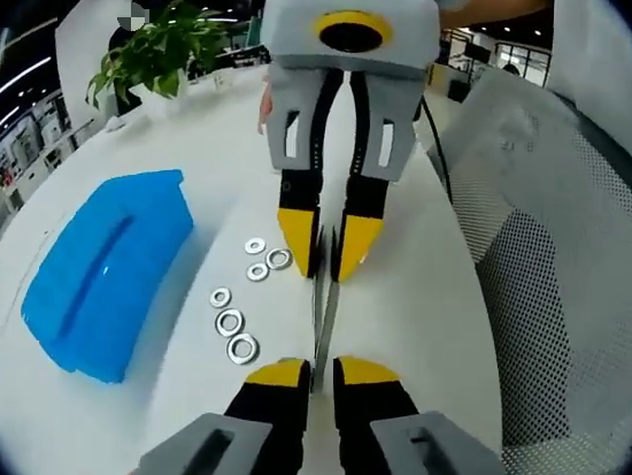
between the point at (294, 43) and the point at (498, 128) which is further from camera The farther one is the point at (498, 128).
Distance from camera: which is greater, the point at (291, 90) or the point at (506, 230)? The point at (506, 230), by depth.
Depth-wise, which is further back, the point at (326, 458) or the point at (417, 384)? The point at (417, 384) is the more distant one.
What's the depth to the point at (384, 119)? About 4.5 inches from the camera.
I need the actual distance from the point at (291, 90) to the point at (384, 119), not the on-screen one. Looks like 2.0 inches.
